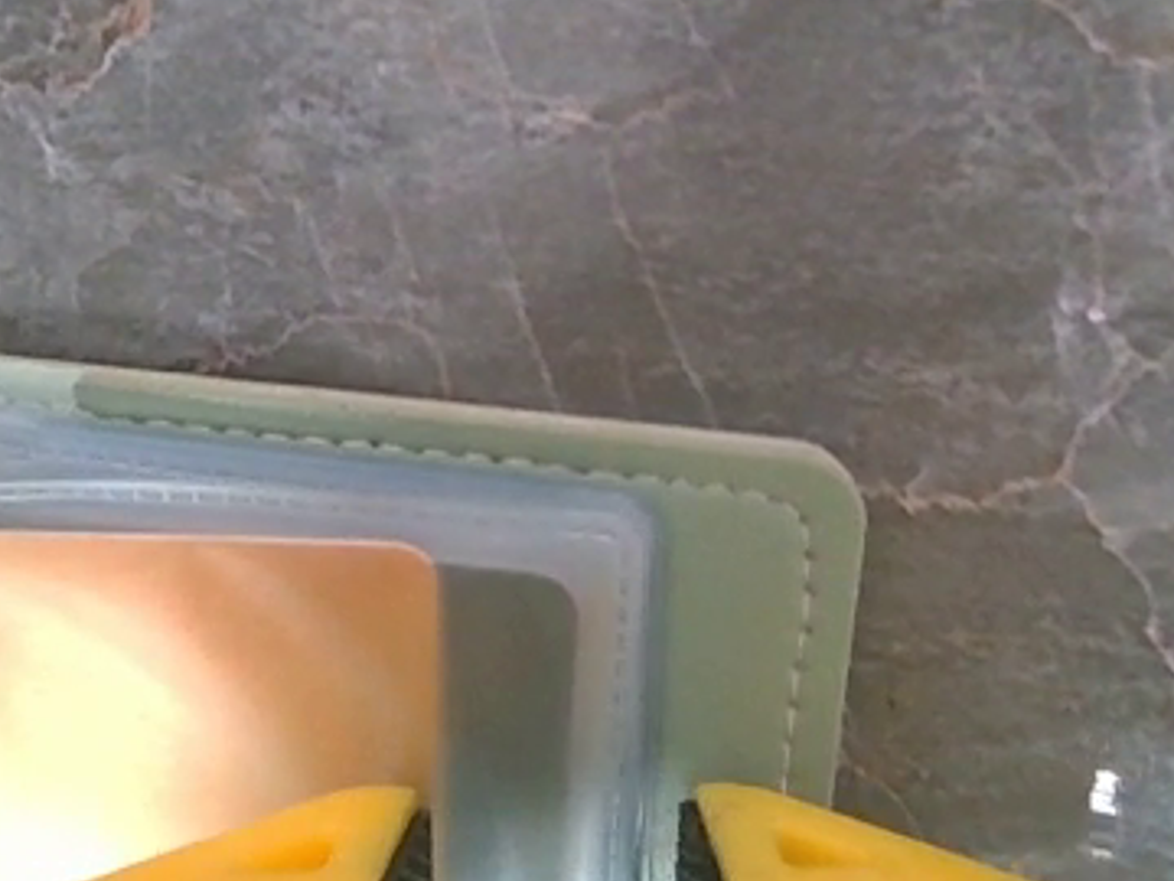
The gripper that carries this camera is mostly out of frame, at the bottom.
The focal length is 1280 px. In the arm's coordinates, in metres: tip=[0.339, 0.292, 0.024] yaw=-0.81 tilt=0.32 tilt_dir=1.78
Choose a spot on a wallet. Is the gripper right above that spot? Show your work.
Wallet: pixel (754, 536)
Going straight down, the gripper lands at: (559, 841)
Gap right in the image ≈ 0.013 m
Gap up in the image ≈ 0.024 m
Image right, in the arm's axes = (cos(yaw), sin(yaw)) = (cos(-0.81), sin(-0.81)) = (0.689, -0.724)
Image up, in the arm's axes = (-sin(yaw), cos(yaw)) = (0.724, 0.689)
Move = gap right · image right + gap up · image up = 0.013 · (0.689, -0.724) + 0.024 · (0.724, 0.689) = (0.026, 0.007) m
Goal = tip + move = (0.339, 0.292) + (0.026, 0.007) = (0.365, 0.299) m
Distance to move = √(0.026² + 0.007²) = 0.027 m
Lined up (within 0.02 m)? 0.027 ≥ 0.02, so no
